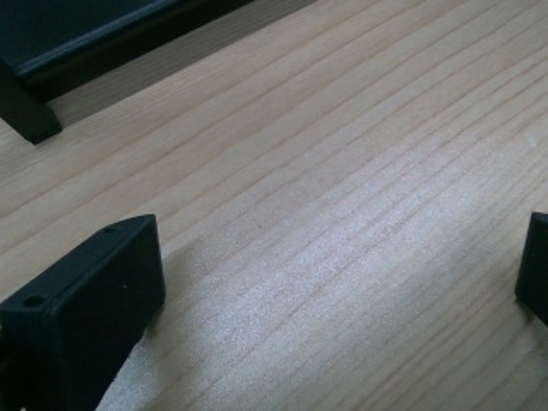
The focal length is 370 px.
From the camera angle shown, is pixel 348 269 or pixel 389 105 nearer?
pixel 348 269

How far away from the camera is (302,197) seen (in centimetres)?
13.6

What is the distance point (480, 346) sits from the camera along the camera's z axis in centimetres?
10.6

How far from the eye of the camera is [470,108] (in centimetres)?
15.1

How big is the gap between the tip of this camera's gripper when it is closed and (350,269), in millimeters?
18

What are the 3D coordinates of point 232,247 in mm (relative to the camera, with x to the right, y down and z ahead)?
(-14, 14, 129)

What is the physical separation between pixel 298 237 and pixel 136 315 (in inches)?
2.42

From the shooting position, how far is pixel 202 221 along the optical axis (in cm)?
13.5

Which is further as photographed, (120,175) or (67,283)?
(120,175)

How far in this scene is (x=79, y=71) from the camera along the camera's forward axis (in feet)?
0.54

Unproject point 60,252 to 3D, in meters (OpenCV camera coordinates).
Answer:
(-0.074, 0.016, 0.134)

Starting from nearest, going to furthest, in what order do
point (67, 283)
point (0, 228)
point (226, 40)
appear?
1. point (67, 283)
2. point (0, 228)
3. point (226, 40)

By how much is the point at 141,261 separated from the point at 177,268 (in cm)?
4.3

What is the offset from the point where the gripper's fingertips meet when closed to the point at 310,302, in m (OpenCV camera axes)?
(-0.005, 0.023, 0.005)

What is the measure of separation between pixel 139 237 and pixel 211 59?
11.8cm

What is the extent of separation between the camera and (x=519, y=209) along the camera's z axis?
12.7 cm

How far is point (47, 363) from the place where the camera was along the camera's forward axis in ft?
0.20

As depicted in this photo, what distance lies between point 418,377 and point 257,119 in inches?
4.39

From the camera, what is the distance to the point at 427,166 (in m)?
0.14

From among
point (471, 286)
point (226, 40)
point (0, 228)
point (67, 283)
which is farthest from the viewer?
point (226, 40)

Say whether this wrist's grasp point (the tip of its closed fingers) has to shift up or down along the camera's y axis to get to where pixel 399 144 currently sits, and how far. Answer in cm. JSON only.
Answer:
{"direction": "up", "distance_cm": 3.2}

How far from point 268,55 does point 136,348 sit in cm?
13.4

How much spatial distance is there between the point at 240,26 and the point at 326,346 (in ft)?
0.50

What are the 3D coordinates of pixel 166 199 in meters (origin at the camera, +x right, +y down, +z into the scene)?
(-0.039, -0.002, 0.141)

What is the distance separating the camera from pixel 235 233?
0.432 ft

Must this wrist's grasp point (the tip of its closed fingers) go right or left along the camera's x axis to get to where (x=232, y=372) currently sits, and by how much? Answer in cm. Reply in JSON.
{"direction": "left", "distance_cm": 2.9}

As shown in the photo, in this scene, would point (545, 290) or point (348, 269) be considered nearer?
point (545, 290)
